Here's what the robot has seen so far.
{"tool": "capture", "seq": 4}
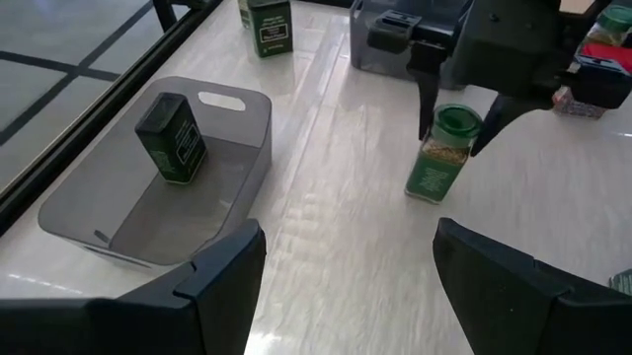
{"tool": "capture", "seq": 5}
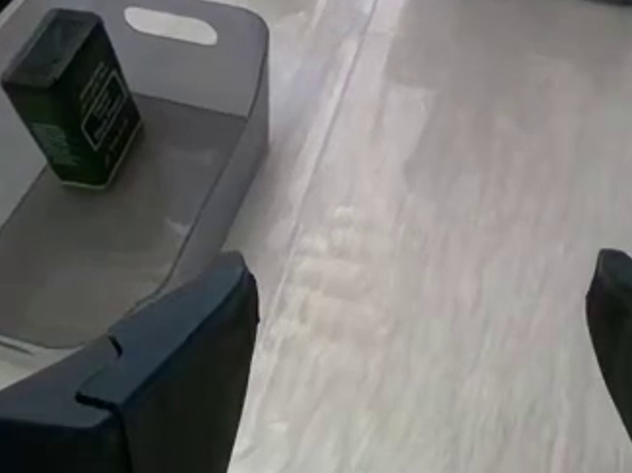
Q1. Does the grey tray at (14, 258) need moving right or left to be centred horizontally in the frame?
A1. right

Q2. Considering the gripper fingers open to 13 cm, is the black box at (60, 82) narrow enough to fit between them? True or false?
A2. true

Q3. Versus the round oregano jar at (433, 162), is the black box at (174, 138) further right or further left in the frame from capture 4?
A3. left

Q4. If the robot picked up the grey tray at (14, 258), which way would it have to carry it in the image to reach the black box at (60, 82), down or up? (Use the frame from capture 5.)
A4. up

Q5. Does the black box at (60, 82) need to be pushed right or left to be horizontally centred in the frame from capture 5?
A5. right

